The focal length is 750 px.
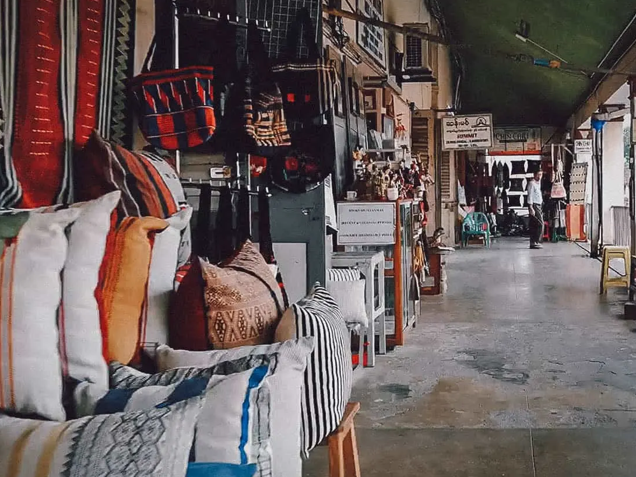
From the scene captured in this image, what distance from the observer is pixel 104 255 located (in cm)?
166

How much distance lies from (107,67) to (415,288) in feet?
14.4

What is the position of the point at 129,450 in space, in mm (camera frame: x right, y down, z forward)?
(-308, 345, 1225)

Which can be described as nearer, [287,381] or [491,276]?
[287,381]

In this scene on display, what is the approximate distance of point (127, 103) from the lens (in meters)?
2.43

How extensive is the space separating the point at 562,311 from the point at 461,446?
3.87 metres

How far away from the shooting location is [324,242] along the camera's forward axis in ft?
11.8

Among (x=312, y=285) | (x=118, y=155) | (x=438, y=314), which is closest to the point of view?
(x=118, y=155)

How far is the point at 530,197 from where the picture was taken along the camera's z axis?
15.3 metres

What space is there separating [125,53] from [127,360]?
1126mm

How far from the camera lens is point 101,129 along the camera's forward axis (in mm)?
2313

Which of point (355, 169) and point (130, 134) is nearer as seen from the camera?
point (130, 134)

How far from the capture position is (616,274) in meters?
9.39

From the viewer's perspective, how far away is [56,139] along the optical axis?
2.04m

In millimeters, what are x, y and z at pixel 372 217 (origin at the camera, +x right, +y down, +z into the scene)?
(360, -141, 5012)

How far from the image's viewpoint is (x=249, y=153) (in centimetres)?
309

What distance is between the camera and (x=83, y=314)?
156 cm

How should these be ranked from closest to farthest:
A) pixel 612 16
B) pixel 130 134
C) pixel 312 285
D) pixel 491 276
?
pixel 130 134 → pixel 312 285 → pixel 612 16 → pixel 491 276

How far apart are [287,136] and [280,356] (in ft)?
5.11

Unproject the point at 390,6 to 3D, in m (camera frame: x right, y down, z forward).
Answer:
(0.78, -2.49, 8.11)

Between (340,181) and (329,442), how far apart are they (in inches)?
136

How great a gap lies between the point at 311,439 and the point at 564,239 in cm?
1532

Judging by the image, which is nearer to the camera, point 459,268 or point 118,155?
point 118,155
